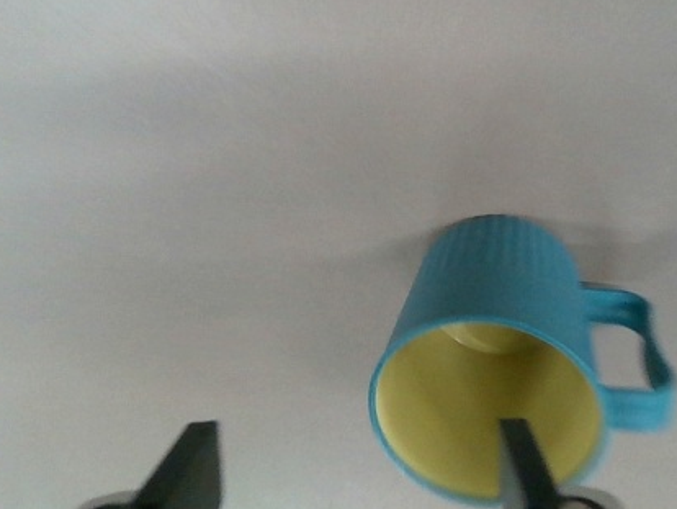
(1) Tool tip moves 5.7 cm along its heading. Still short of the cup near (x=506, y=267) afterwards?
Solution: yes
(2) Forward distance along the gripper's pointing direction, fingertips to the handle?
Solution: approximately 9.4 cm
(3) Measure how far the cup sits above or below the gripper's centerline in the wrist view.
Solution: 3.1 cm up
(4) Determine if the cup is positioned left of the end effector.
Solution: no
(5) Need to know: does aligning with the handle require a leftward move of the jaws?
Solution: no
